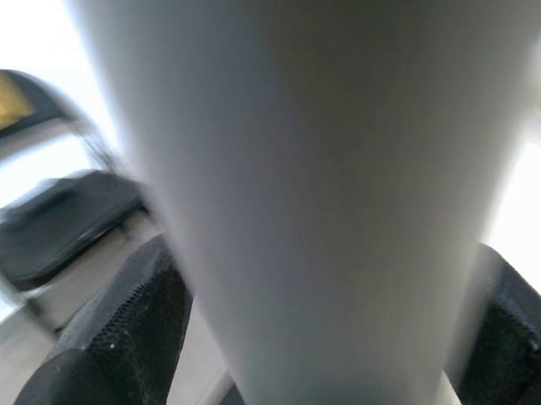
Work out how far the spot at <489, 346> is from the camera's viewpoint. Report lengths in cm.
6.1 cm

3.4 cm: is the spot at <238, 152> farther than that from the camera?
yes

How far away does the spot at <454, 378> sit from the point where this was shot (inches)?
2.8 in

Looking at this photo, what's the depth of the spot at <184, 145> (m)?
0.051 m

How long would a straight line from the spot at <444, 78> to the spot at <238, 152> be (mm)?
37 mm

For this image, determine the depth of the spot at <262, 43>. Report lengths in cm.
3.5 cm

